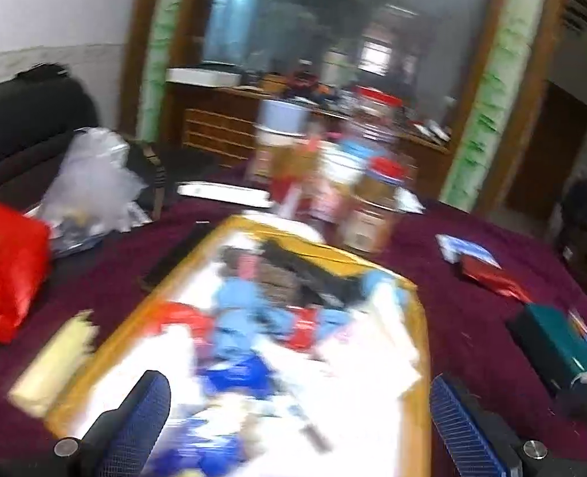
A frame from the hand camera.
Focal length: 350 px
does the maroon tablecloth at (477, 339) exceed 10 inches in distance from the camera
Reply YES or NO.
YES

From the camera's viewpoint, is the red packet at (489, 276) closer in than the teal book at (558, 345)? Reply YES or NO.
NO

Give the depth of the yellow-rimmed tray at (340, 256) relative to the camera. (in inches)
16.1 inches

What is the true 3D distance from the yellow-rimmed tray at (340, 256) to the red packet at (489, 276) (inches)?
11.6 inches

Estimate the distance between the camera and point (94, 388). (in inches)
7.0 inches

point (574, 230) further from lens than point (307, 7)
Reply YES or NO.
YES

Estimate, in the real 3D scene, the distance from the teal book at (558, 345) to the maroon tablecloth at (477, 339). (in inches)
4.4 inches

If I'm looking through this camera, how far away is point (55, 69) (inches)?
41.4 inches

